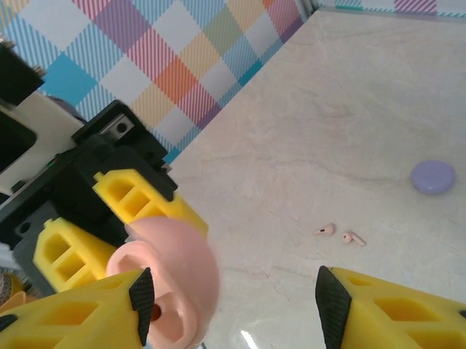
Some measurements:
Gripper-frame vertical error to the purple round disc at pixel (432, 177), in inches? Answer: You'd move 3.9 in down.
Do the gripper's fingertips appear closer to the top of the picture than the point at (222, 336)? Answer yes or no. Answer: Yes.
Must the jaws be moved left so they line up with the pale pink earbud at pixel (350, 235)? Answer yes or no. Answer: no
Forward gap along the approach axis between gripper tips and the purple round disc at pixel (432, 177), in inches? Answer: It's 10.9 in.
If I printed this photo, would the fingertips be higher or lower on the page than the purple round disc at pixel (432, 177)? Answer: The fingertips are lower in the photo.
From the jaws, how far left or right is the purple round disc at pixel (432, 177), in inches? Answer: I'd say 10.7 in right.
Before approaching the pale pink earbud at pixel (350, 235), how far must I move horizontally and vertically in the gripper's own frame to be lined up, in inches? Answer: Move 6.8 in right and 7.5 in down.
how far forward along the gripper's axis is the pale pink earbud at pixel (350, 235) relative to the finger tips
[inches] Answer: I'd say 10.5 in.
